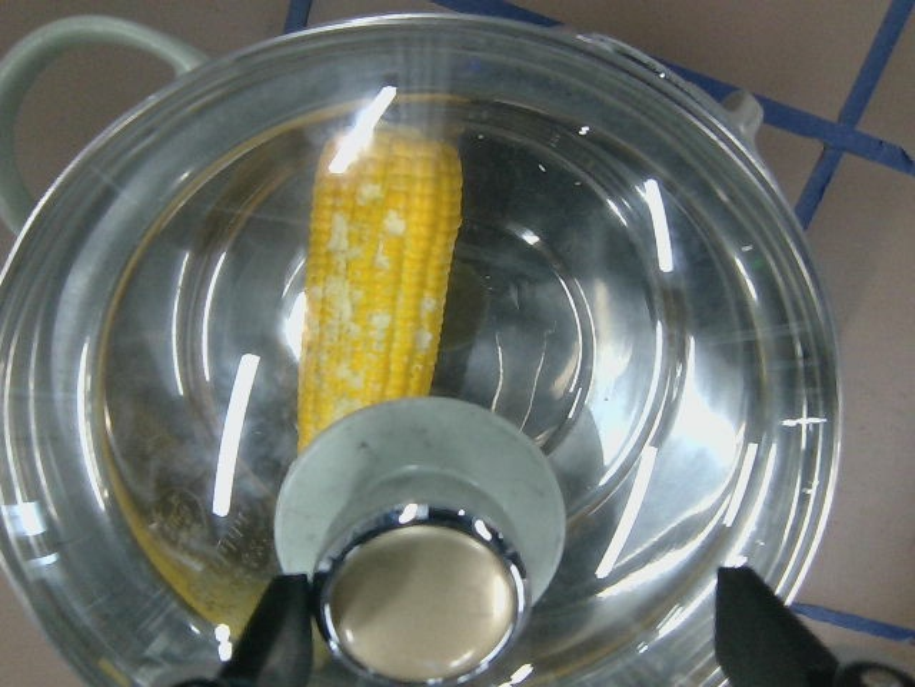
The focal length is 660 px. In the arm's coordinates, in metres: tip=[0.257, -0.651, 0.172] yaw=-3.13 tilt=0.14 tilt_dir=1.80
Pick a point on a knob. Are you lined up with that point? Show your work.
Knob: pixel (421, 600)
Going straight down, the gripper lands at: (509, 583)
Error right in the picture ≈ -0.020 m
Error up in the picture ≈ 0.010 m, ignoring height (the point only appears below the landing spot because of the viewpoint)
Picture right, in the arm's axes = (cos(yaw), sin(yaw)) = (cos(-3.13), sin(-3.13)) = (-1.000, -0.012)
Picture up, in the arm's axes = (-sin(yaw), cos(yaw)) = (0.012, -1.000)
Move = error right × picture right + error up × picture up = -0.020 × (-1.000, -0.012) + 0.010 × (0.012, -1.000) = (0.020, -0.010) m
New position = tip + move = (0.257, -0.651) + (0.020, -0.010) = (0.277, -0.661) m
Length of the move = √(0.020² + (-0.010)²) = 0.022 m
Lined up (within 0.02 m)? 0.022 ≥ 0.02, so no
